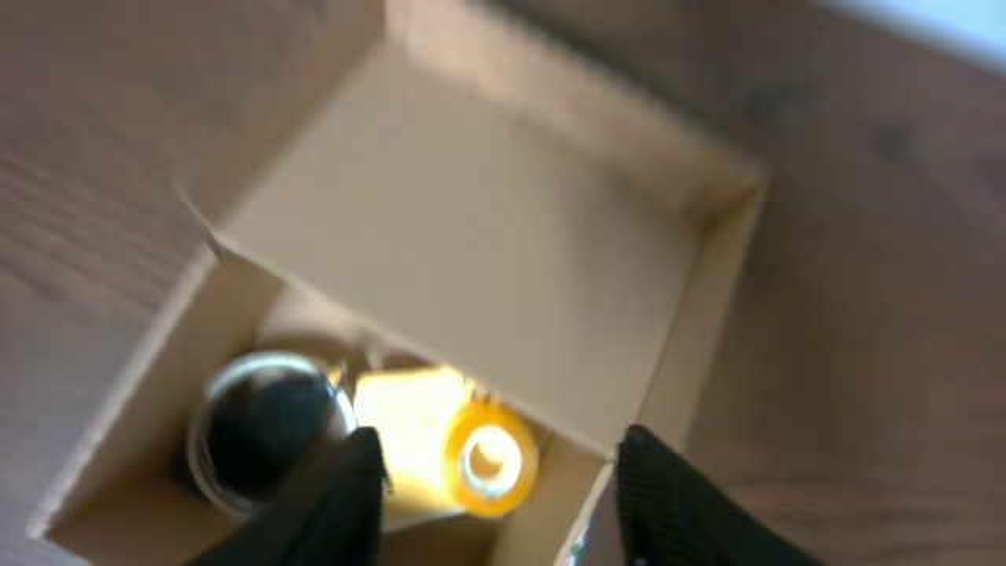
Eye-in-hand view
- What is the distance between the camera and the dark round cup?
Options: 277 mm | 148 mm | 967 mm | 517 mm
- 277 mm
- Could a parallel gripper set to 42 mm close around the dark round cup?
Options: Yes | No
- No
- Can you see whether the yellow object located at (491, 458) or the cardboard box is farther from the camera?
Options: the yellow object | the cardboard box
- the yellow object
